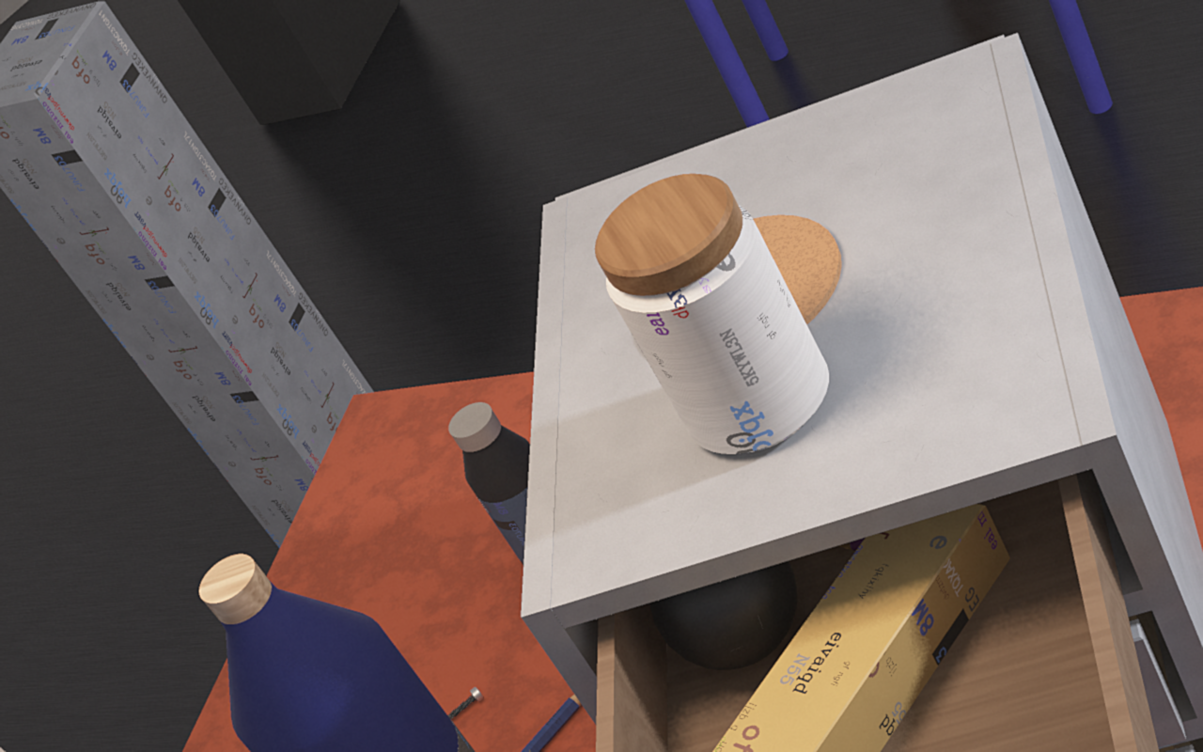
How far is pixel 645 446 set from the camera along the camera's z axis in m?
1.01

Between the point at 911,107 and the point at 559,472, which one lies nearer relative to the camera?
the point at 559,472

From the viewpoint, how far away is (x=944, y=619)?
95.8 cm

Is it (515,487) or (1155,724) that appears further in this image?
(515,487)

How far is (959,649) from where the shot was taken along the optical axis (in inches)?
37.93

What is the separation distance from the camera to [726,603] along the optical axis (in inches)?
38.06

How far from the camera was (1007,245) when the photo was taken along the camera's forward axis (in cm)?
100.3

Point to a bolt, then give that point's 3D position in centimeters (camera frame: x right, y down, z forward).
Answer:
(464, 704), at (-8.5, 20.4, 136.6)

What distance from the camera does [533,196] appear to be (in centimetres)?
301.4

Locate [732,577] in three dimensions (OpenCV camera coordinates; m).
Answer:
(0.058, 0.089, 0.969)

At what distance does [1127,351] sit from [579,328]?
28.8 centimetres

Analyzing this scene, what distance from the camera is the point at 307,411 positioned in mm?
2470

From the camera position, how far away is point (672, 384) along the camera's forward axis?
0.95m

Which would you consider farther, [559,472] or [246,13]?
[246,13]

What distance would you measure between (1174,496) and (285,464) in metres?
1.49

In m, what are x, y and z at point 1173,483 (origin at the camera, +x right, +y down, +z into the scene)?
(0.301, 0.057, 1.153)

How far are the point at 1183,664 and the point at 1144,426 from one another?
14.3cm

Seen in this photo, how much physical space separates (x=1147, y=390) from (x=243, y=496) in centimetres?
152.2
